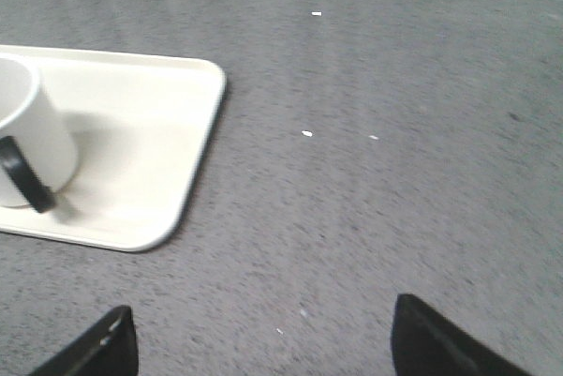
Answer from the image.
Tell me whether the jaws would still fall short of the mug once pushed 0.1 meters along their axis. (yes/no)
Yes.
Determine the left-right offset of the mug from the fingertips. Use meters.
0.17 meters left.
